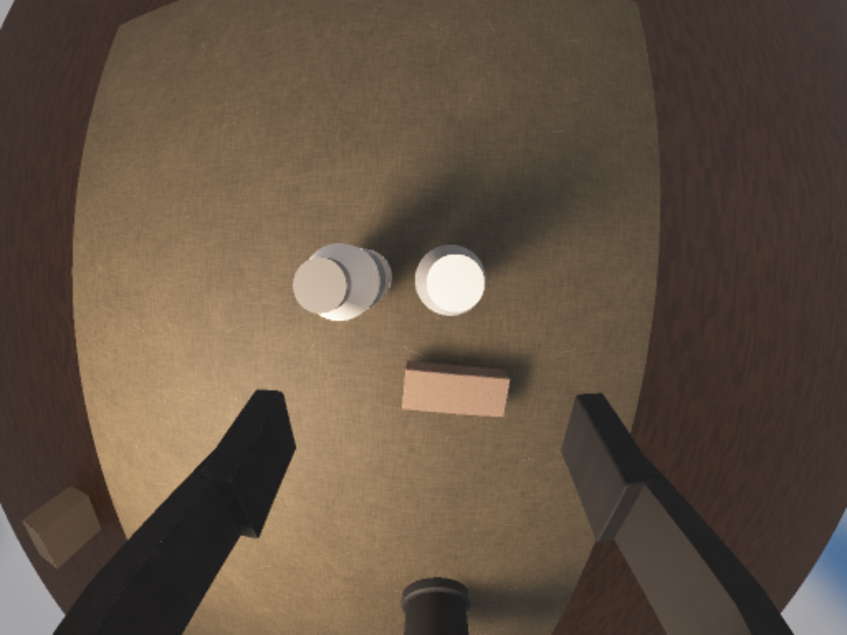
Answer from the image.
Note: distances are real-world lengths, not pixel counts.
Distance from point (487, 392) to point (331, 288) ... 178 millimetres
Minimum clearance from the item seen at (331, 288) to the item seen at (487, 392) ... 61 millimetres
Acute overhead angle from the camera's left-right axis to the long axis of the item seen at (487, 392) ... 6 degrees
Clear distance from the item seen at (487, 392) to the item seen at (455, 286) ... 58 millimetres
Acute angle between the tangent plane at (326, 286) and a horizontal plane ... 0 degrees
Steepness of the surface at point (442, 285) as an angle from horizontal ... 0 degrees
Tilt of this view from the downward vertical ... 8 degrees
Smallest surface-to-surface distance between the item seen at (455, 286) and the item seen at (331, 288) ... 24 millimetres
